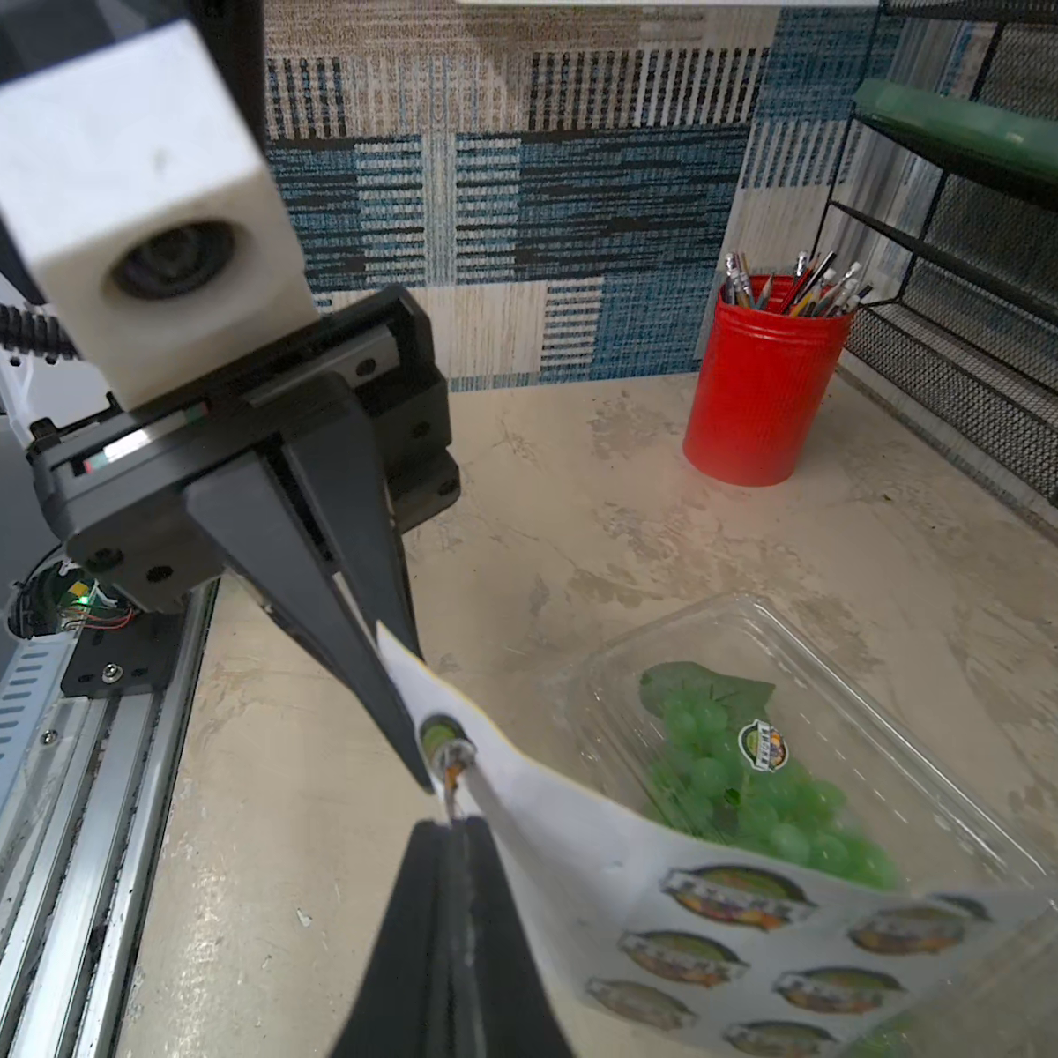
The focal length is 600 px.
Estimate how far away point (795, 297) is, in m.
0.524
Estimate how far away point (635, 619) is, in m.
0.460
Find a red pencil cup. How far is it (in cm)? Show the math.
Location: (773, 354)
Edge pixels: (718, 480), (783, 316)
Span in pixels = sqrt((783 - 718)^2 + (480 - 316)^2) = 176 px
Actual span: about 15.1 cm
Distance from the camera = focal length * actual span / span in pixels = 600 * 15.1 / 176 = 51.5 cm
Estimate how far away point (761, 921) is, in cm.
10.4
